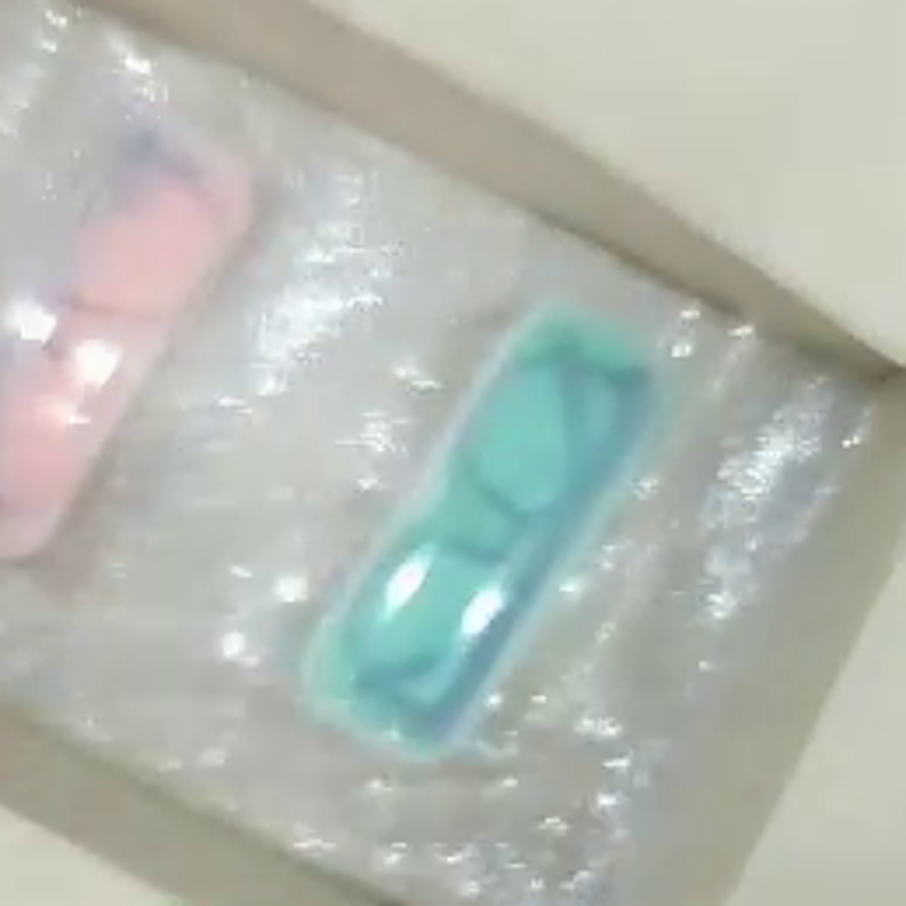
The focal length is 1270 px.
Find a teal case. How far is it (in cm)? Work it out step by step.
Position in the image: (421, 631)
Opposite edges: (360, 729), (617, 329)
Apparent size = sqrt((617 - 360)^2 + (729 - 329)^2) = 475 px
Actual size ≈ 16.8 cm
Depth = focal length * actual size / apparent size = 1270 * 16.8 / 475 = 44.9 cm
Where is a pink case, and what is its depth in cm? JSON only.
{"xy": [8, 439], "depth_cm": 41.8}
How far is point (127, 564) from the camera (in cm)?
42.5
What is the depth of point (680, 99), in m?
0.388
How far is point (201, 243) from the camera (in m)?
0.427
